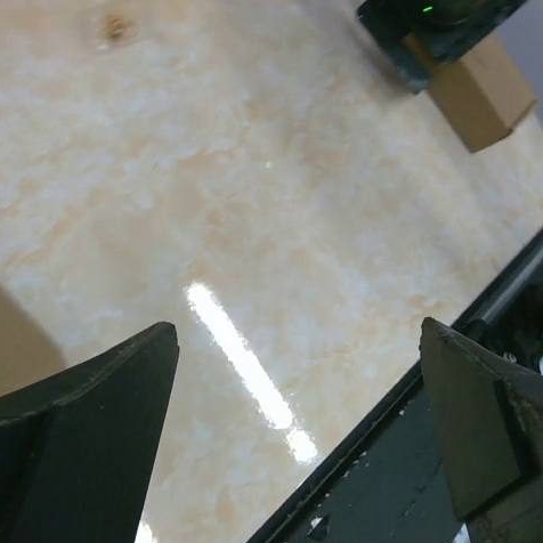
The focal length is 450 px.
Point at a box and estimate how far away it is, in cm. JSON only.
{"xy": [481, 91], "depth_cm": 48.7}
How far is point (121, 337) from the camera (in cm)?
30.3
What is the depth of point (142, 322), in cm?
31.2
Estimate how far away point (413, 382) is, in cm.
41.3
